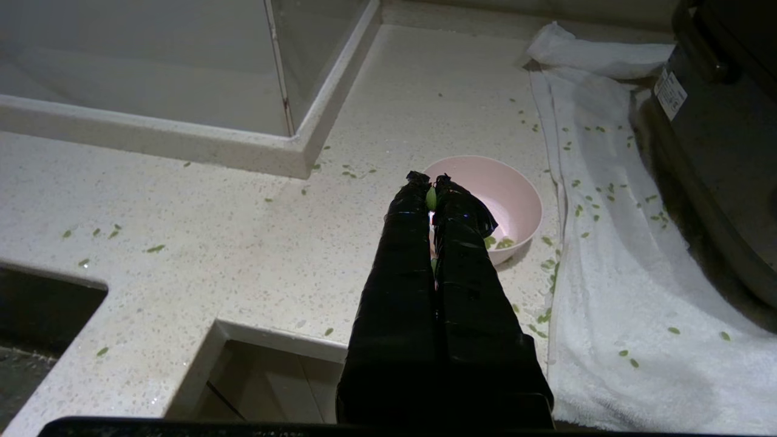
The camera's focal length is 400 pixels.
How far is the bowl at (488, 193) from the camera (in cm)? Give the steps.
True size ~ 10.8 cm
Opposite edges: (461, 156), (528, 245)
Size in the image = sqrt((528 - 461)**2 + (245 - 156)**2) = 111 px
Depth = focal length * true size / size in the image = 400 * 10.8 / 111 = 38.9 cm
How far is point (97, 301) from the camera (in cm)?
35.7
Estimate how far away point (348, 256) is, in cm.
36.8
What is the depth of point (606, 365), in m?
0.306
